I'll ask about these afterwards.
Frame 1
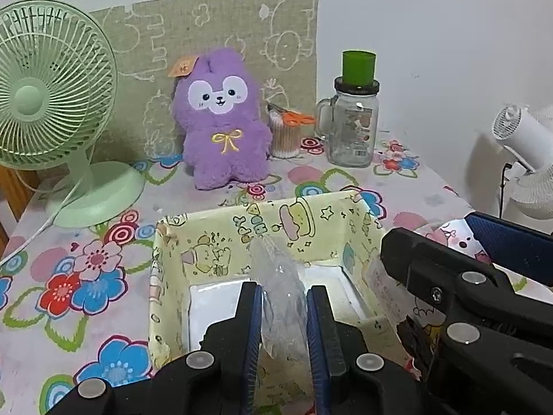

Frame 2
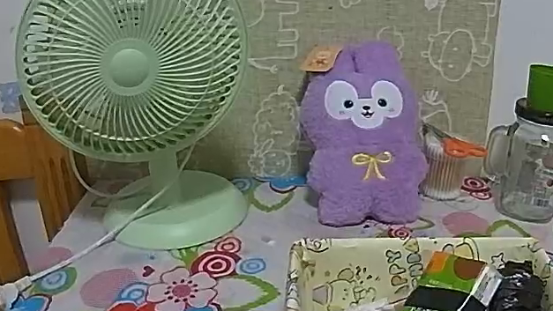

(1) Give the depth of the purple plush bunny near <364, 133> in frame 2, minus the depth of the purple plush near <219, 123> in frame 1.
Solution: 10.1 cm.
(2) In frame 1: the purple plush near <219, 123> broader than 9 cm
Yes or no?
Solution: Yes.
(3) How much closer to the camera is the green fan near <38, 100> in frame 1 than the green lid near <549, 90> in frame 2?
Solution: 26.5 cm.
